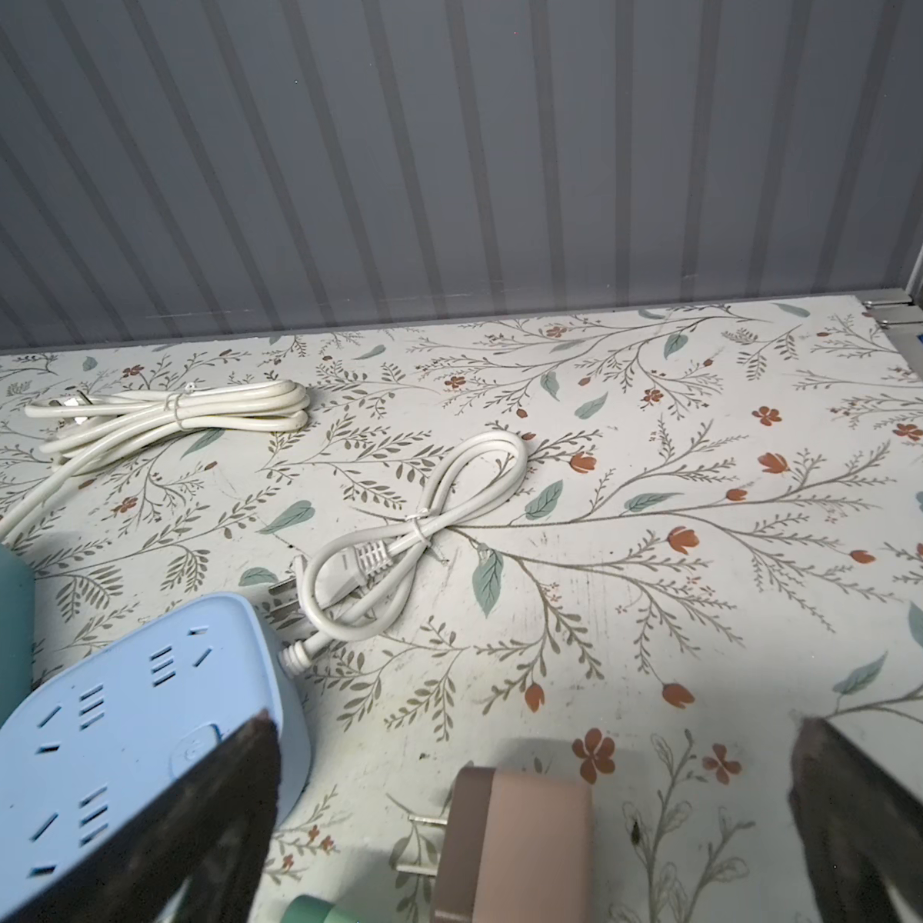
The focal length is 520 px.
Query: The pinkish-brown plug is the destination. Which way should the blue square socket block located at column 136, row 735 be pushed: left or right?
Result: right
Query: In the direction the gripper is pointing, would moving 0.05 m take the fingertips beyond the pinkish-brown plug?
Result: yes
